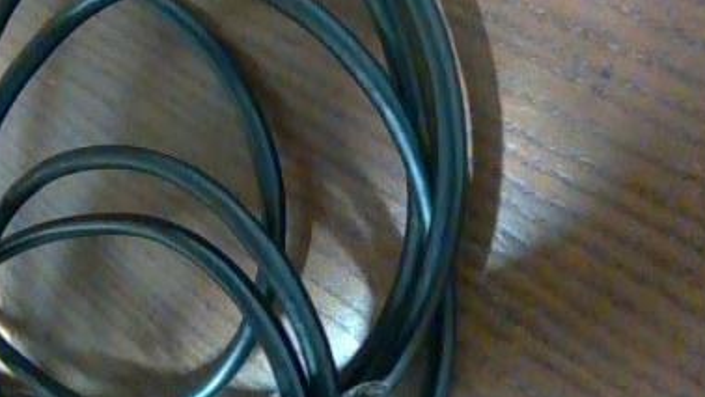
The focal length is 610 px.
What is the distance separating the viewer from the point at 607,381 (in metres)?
0.092

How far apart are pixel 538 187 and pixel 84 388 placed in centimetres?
11.5

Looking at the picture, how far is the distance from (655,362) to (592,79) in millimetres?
42

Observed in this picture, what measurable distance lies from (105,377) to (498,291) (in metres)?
0.095

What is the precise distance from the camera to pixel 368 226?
10.7 centimetres

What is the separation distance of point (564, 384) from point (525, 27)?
55mm

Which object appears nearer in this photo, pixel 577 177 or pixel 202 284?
pixel 577 177

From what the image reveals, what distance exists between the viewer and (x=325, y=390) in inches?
3.51

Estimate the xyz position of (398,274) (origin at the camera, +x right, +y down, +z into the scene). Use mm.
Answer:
(7, 13, 99)

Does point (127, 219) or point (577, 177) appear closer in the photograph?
point (577, 177)

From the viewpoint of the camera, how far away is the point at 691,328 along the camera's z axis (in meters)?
0.087

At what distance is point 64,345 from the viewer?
0.143 metres

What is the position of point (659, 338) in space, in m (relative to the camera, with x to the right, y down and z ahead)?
(0.044, 0.020, 0.089)

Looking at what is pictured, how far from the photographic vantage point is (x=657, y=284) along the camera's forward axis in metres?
0.088

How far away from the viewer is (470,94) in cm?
9.8

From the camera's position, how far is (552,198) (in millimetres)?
94

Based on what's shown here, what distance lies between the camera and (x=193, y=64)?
12.1 centimetres

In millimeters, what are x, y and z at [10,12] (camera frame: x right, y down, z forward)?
(-76, -41, 131)

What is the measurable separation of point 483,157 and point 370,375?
4.0 cm

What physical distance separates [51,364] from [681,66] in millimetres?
147
